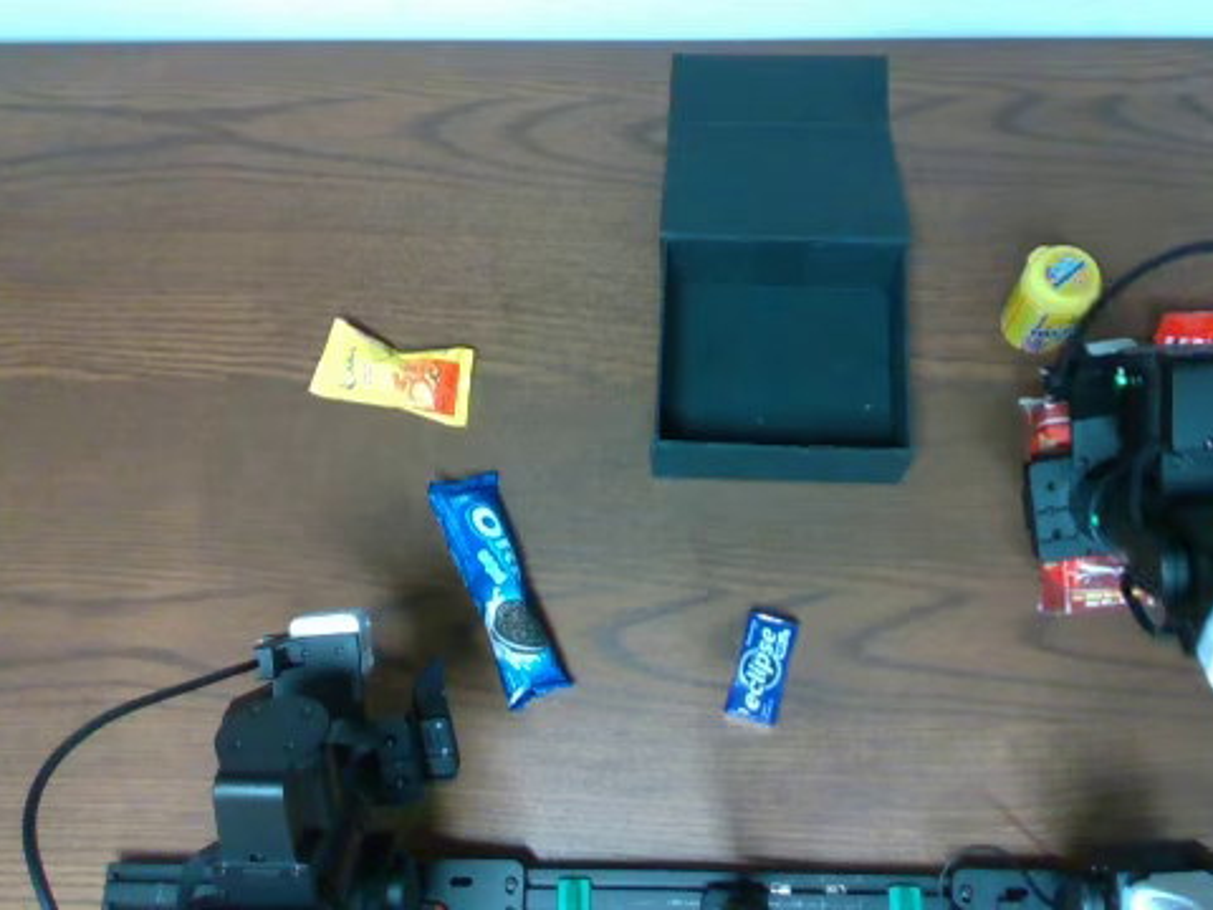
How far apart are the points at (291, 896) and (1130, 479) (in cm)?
50.7
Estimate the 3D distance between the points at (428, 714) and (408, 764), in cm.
3.3
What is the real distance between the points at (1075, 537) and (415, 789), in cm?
43.9
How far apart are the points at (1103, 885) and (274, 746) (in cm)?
48.5
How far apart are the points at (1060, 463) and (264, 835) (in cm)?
49.6
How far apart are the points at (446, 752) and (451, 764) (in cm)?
1.1
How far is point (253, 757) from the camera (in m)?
0.576
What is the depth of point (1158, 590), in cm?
54.9
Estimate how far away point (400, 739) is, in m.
0.701
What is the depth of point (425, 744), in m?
0.729
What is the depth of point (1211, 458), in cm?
58.3
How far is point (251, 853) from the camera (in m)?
0.575
